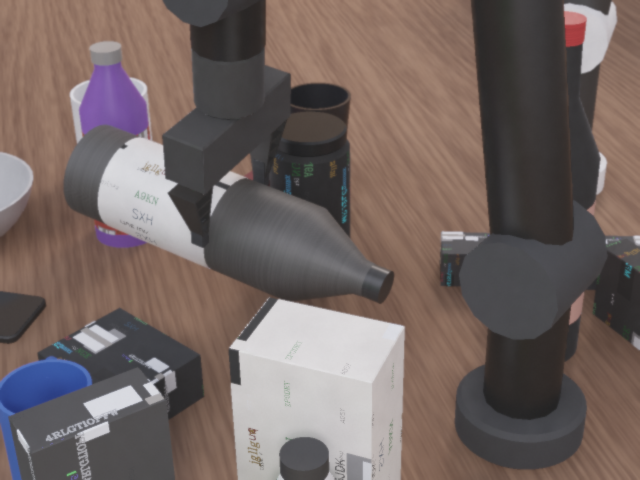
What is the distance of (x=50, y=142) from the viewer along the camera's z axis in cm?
135.1

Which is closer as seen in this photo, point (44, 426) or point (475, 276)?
point (44, 426)

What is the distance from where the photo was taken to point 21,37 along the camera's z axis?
1.668 metres

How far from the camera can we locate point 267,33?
65.54 inches

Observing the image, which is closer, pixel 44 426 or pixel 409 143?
pixel 44 426

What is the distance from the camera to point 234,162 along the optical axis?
35.50 inches

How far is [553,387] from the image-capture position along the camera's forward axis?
83.1 cm

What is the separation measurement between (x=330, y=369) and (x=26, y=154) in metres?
0.761

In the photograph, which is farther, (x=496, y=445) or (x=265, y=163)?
(x=265, y=163)

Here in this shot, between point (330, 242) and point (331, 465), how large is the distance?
25.3 cm

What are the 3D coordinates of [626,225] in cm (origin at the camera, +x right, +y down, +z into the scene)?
(32.2, -1.5, 115.4)

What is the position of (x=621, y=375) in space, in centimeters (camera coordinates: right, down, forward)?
(25.8, 11.6, 93.8)

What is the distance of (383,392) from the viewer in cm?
69.7

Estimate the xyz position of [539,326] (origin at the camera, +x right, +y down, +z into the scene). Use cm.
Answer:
(15.4, 6.1, 76.8)

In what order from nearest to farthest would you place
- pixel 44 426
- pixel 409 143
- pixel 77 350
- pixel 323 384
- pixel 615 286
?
pixel 44 426 < pixel 323 384 < pixel 77 350 < pixel 615 286 < pixel 409 143

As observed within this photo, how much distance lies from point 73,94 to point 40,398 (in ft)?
1.600

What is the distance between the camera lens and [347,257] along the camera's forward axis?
3.030 ft

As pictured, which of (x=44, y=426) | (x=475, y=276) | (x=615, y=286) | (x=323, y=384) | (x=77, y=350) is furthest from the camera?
(x=615, y=286)

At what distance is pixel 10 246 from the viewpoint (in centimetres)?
113.9

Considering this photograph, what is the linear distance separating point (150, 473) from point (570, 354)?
42.9cm

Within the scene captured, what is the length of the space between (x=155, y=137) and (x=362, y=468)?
744 millimetres

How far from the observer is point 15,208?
3.619 ft

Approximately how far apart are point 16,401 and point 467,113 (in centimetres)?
77.2
